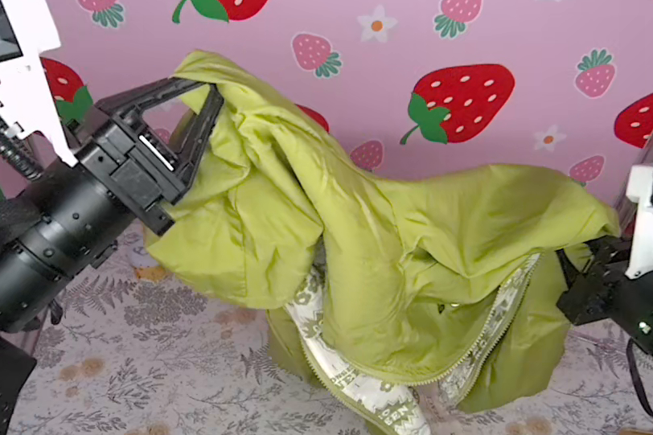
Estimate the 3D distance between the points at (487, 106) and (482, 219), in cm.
60.3
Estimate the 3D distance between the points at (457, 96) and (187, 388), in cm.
70.5
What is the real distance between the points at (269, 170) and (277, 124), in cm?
3.1
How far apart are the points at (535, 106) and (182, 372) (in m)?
0.801
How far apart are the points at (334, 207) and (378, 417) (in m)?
0.329
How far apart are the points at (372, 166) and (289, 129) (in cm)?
85.2
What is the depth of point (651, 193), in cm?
46.6
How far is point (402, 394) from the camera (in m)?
0.640
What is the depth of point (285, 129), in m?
0.349
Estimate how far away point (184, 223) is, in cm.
45.9
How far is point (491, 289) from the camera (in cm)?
55.4
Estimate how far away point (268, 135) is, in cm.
35.0
